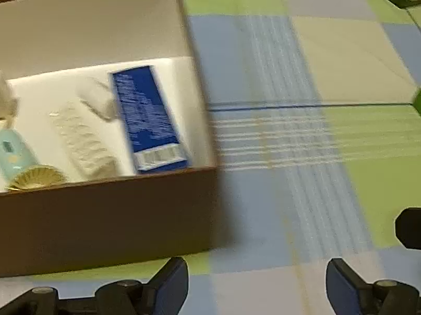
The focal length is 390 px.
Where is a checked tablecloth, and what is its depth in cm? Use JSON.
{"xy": [319, 59], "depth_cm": 47.2}
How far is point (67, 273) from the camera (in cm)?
27.7
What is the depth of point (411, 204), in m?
0.366
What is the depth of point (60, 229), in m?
0.223
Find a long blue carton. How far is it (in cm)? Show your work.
Location: (150, 118)
Edge pixels: (123, 128), (170, 114)
Size in pixels = √((170 − 123)² + (128 − 114)²) = 49 px
Physical size ≈ 3.8 cm
Distance from the camera = focal length × physical size / size in pixels = 390 × 3.8 / 49 = 30.2 cm
